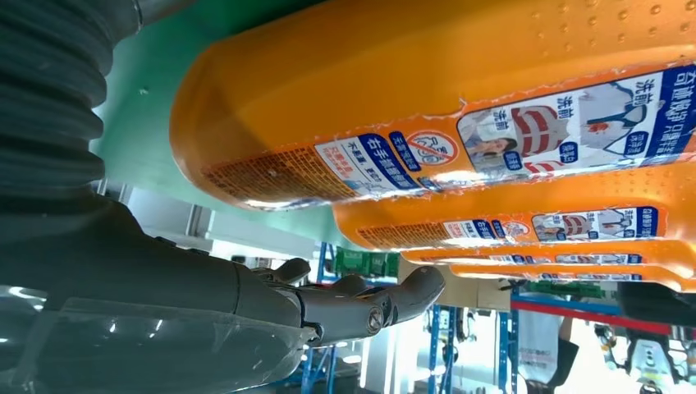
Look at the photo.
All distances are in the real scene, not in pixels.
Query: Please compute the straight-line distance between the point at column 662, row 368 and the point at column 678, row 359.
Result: 15.4cm
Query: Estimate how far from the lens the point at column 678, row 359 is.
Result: 326.4cm
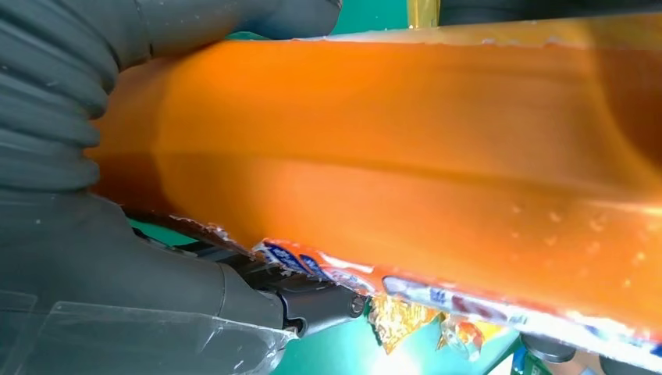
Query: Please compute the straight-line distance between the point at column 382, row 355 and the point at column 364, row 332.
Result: 7.0cm
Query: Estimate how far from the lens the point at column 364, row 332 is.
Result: 40.0cm
